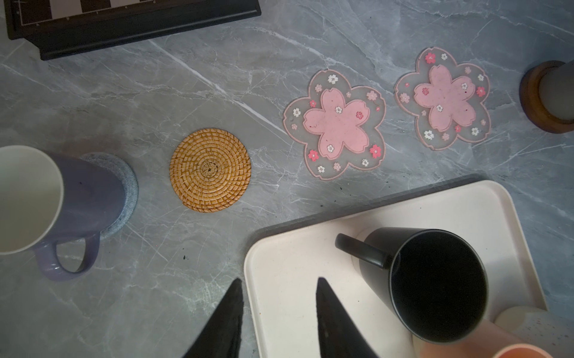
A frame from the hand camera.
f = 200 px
i need the depth for the surface at [291, 60]
Give it in m.
=> 0.304 meters
Give me the depth of the surface at [309, 65]. Give it in m.
=> 0.305 meters
Check whether the distance from the camera to the surface at [361, 27] is below 0.7 meters. (Y/N)
=> Y
